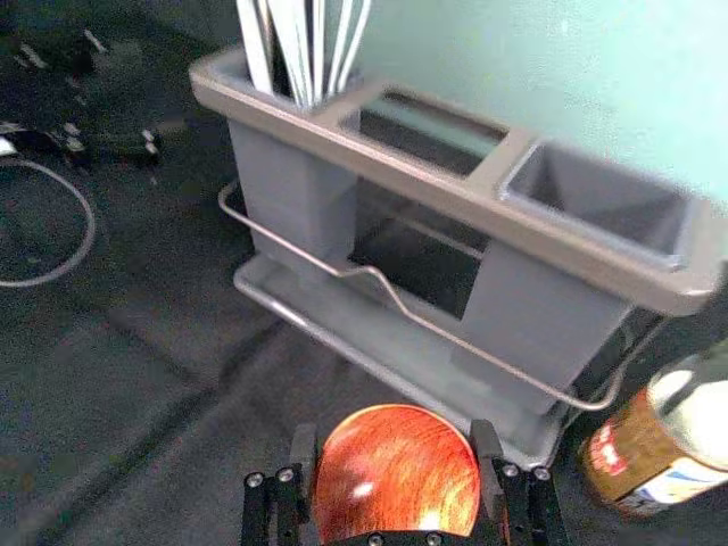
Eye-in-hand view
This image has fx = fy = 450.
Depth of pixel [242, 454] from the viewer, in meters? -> 0.258 m
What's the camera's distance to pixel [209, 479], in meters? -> 0.249 m
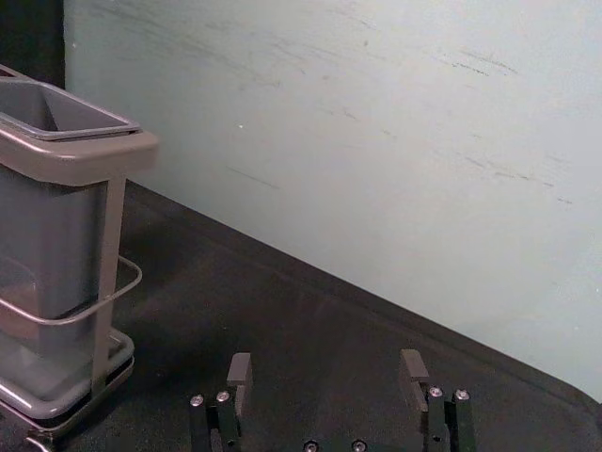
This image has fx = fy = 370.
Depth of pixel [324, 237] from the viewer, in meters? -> 0.739 m
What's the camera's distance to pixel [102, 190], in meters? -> 0.160 m
